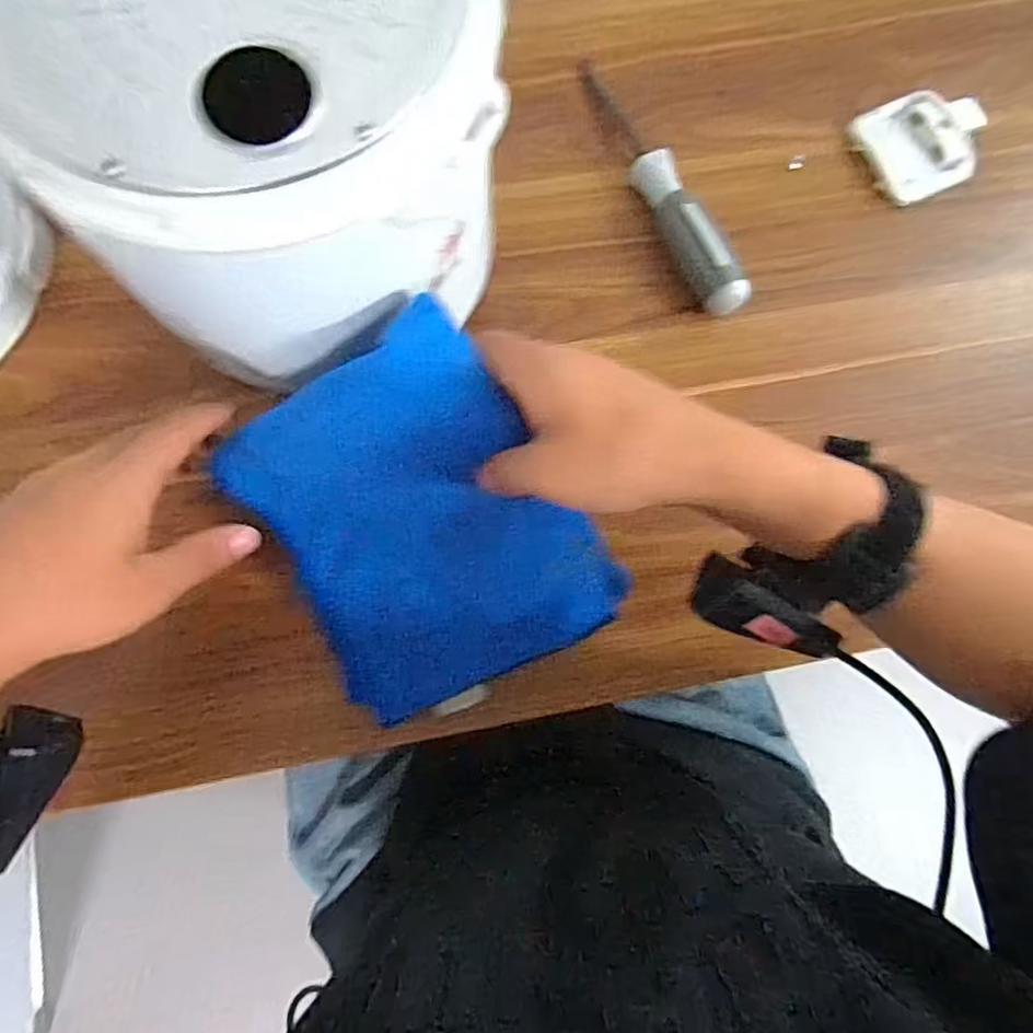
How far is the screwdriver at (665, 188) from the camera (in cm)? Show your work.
Edges: (582, 61), (734, 312)
Real size across the view ≈ 18.9 cm
Apparent size = √((734 − 582)² + (312 − 61)²) = 293 px
Focal length ≈ 650 px
Depth = focal length × real size ÷ apparent size = 650 × 18.9 ÷ 293 = 41.9 cm
